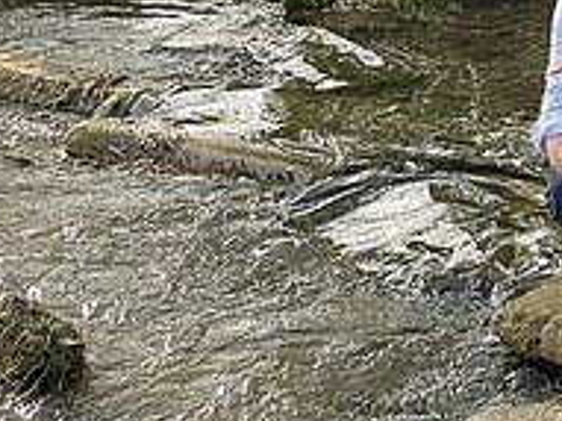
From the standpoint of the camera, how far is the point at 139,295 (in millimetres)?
5906

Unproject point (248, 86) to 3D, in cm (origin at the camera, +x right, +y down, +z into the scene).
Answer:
(-14, -53, 859)

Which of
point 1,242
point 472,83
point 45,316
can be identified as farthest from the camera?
point 472,83

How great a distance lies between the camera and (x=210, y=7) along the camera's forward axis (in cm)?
1053

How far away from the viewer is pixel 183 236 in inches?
254

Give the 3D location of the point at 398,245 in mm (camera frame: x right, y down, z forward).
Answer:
(371, 112, 6247)

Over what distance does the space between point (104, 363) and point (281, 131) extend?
251 cm

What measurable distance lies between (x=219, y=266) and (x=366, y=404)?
1.23 meters

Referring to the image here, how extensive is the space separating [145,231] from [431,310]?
1.24 m

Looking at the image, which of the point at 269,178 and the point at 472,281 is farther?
the point at 269,178

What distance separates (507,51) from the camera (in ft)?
29.6

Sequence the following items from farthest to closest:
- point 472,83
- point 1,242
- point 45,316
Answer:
point 472,83
point 1,242
point 45,316

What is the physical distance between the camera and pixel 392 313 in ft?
18.5

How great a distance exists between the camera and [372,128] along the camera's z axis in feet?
25.4

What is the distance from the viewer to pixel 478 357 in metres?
5.29

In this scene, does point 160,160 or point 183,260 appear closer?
point 183,260

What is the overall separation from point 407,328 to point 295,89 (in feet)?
10.1

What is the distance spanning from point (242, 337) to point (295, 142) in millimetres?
2113

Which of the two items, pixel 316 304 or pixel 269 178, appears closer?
pixel 316 304

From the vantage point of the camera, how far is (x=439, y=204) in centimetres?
660

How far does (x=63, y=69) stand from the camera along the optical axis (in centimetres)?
876

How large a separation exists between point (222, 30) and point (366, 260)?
3.92m

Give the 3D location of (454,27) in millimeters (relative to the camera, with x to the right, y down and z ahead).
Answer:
(843, -890, 9595)
